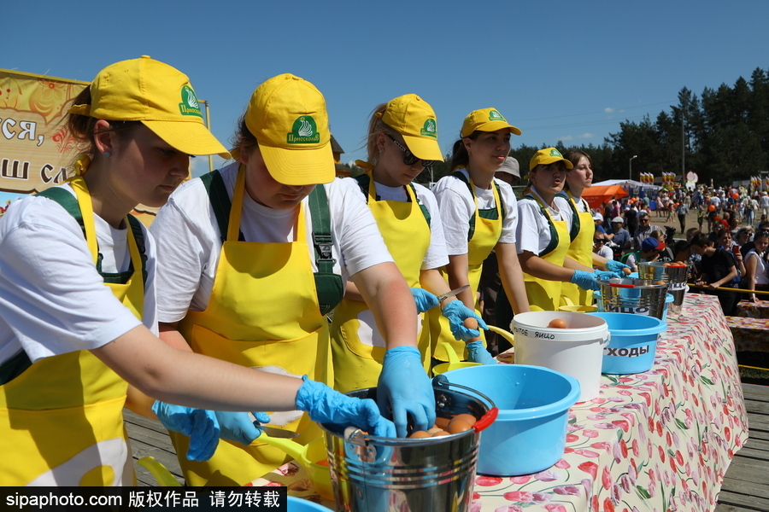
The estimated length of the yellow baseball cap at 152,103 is 0.28 metres.
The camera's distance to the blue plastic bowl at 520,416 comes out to 1.45 metres.
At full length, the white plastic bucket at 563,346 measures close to 0.25 metres.
